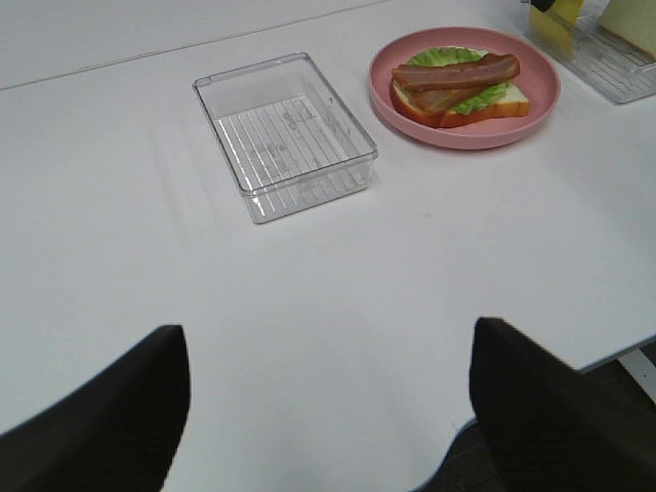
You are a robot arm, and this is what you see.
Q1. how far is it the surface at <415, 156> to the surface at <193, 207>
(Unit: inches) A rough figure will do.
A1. About 9 inches.

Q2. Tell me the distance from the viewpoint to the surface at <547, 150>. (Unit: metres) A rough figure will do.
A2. 0.53 metres or so.

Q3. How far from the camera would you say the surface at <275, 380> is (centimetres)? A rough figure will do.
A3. It's about 37 centimetres away.

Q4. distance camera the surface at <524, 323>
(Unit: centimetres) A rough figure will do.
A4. The depth is 40 centimetres.

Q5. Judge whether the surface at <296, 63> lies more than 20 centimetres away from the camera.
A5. yes

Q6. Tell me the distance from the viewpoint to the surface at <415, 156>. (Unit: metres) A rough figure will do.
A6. Its depth is about 0.53 metres.

